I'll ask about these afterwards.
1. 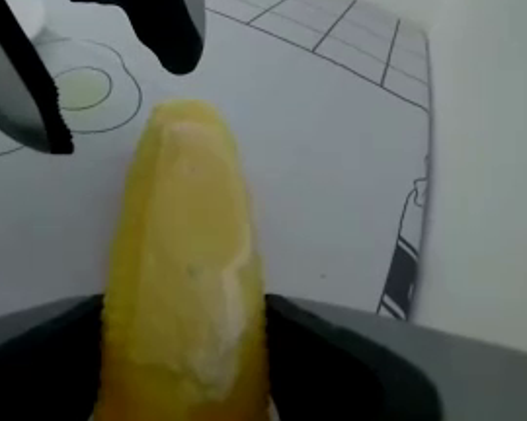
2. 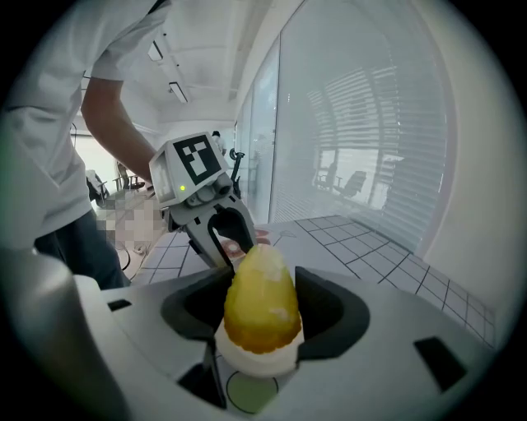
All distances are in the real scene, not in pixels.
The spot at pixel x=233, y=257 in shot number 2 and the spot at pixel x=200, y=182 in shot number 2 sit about 160 mm from each other.
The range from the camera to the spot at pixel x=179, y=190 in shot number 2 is 107 mm.
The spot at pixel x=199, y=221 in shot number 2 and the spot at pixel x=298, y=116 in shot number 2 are 826 mm apart.
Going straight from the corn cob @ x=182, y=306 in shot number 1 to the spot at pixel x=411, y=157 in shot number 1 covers 184 mm.
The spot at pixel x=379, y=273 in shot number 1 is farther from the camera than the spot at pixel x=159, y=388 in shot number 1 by 80 mm.
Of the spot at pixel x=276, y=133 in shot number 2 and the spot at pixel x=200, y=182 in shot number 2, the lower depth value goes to the spot at pixel x=200, y=182 in shot number 2.
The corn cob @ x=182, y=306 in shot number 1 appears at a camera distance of 74 mm.
